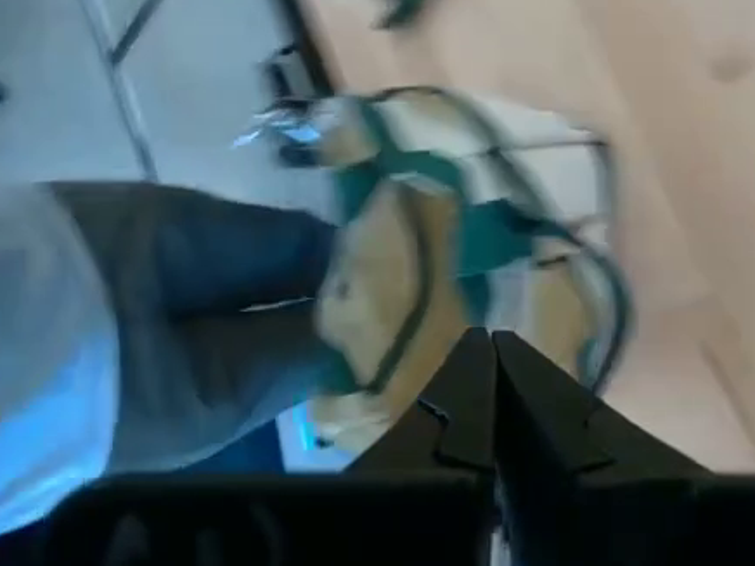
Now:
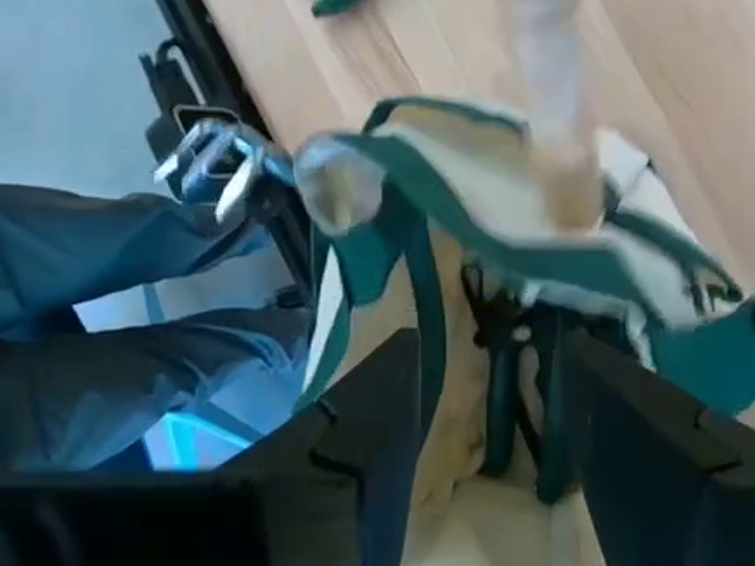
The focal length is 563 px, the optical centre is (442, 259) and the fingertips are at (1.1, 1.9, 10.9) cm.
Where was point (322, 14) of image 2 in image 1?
[387, 27]
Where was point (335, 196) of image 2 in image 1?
[342, 144]
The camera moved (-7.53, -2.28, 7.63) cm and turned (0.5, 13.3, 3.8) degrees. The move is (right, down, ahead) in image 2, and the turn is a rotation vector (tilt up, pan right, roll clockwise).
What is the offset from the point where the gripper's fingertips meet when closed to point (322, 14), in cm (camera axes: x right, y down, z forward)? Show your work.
Match in image 1: (387, 27)
Lens distortion: small
With the camera's turn undone = (387, 27) rotated by (-0.5, -13.3, -3.8) degrees = (234, 29)
Shift in x = 234 - 322 = -88 px
Pixels from centre = 234 - 442 = -208 px
Depth = (focal length * move right - pixels from centre * move ahead) / shift = (563 * (-7.53) - (-208) * 7.63) / (-88) = (-4239.39 - (-1587.04)) / (-88) = -2652.35 / (-88) = 30.1 cm
Right of the camera = (x - centre x) * depth / focal length = (322 - 442) * 30.1 / 563 = -6.4 cm
Down from the camera = (y - centre y) * depth / focal length = (14 - 259) * 30.1 / 563 = -13.1 cm
From the fingertips = (right, down, depth) - fingertips = (-6.4, -13.1, 30.1) - (1.1, 1.9, 10.9) = (-7.5, -15.0, 19.2) cm
If I closed now, would that point be between the fingertips? no
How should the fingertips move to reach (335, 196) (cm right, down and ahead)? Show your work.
Match in image 1: (342, 144)
Lens distortion: small
With the camera's turn undone = (342, 144) rotated by (-0.5, -13.3, -3.8) degrees = (191, 153)
Shift in x = 191 - 335 = -144 px
Pixels from centre = 191 - 442 = -251 px
Depth = (focal length * move right - pixels from centre * move ahead) / shift = (563 * (-7.53) - (-251) * 7.63) / (-144) = (-4239.39 - (-1915.13)) / (-144) = -2324.26 / (-144) = 16.1 cm
Right of the camera = (x - centre x) * depth / focal length = (335 - 442) * 16.1 / 563 = -3.1 cm
Down from the camera = (y - centre y) * depth / focal length = (196 - 259) * 16.1 / 563 = -1.8 cm
From the fingertips = (right, down, depth) - fingertips = (-3.1, -1.8, 16.1) - (1.1, 1.9, 10.9) = (-4.2, -3.7, 5.2) cm
If I closed now, would that point be between the fingertips? no
